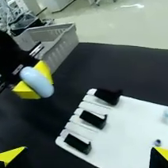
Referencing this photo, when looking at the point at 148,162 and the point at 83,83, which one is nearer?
the point at 148,162

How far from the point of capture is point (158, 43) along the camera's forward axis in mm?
1632

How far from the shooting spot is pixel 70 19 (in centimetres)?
309.6

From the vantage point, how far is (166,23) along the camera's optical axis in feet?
6.009

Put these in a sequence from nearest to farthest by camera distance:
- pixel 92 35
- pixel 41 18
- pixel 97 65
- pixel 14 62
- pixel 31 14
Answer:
pixel 14 62 → pixel 97 65 → pixel 92 35 → pixel 31 14 → pixel 41 18

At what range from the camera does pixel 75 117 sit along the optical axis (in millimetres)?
370

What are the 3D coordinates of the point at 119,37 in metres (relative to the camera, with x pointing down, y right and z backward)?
(-0.576, 0.428, -1.988)

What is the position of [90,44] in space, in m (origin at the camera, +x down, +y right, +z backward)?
(-0.136, 0.020, -0.573)

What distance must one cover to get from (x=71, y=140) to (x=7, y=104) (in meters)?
0.331

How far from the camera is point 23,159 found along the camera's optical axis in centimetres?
9.5

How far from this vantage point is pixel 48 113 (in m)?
0.421

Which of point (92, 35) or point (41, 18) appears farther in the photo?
point (41, 18)

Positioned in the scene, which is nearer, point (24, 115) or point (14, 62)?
point (14, 62)

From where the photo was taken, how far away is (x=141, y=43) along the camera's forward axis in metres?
1.736

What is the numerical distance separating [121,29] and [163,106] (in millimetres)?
1986

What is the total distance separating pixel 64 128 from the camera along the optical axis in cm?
36.8

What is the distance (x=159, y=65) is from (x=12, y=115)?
44.3cm

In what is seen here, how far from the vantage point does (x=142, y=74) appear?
1.254 ft

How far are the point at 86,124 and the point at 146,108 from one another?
0.129m

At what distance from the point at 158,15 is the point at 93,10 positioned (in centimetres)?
133.1

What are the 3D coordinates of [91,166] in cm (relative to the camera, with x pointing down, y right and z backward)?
(15.2, 1.2, -28.2)

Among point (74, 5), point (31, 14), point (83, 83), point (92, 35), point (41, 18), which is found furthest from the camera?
point (41, 18)

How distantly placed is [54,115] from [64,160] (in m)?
0.127
